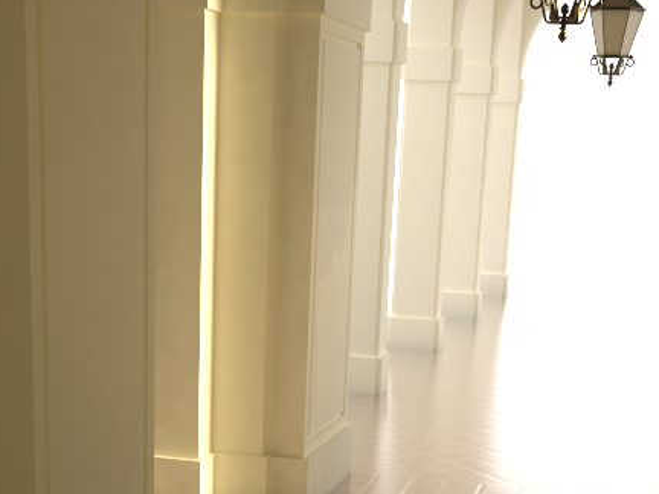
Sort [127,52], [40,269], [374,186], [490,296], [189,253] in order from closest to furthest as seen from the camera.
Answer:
[40,269] < [127,52] < [189,253] < [374,186] < [490,296]

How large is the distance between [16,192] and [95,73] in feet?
2.72

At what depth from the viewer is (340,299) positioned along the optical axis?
430 inches

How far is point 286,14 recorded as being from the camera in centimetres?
988

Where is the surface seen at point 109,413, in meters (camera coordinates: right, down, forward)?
(-1.06, 0.79, 6.39)

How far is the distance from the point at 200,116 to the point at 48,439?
168 inches

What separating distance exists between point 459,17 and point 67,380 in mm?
13587

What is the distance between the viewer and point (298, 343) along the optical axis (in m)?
10.0

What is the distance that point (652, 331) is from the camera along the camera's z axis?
2195cm

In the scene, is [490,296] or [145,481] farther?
[490,296]

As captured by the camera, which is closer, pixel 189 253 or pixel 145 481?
pixel 145 481

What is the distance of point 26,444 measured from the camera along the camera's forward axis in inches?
222

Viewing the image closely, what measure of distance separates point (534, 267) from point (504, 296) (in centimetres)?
738

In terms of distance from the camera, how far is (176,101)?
9.70 metres

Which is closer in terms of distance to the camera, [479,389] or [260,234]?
[260,234]

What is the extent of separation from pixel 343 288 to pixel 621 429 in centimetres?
432

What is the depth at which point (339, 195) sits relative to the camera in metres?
10.7

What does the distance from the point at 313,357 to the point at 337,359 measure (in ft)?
2.62

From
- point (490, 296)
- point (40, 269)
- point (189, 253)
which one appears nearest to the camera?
point (40, 269)

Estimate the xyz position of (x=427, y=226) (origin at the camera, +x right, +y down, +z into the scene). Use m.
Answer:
(1.34, -0.25, 18.87)

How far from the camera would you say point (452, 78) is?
61.3 ft

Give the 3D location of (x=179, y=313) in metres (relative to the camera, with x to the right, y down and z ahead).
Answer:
(-1.09, 0.47, 9.79)

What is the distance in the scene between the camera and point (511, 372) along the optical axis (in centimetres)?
1721
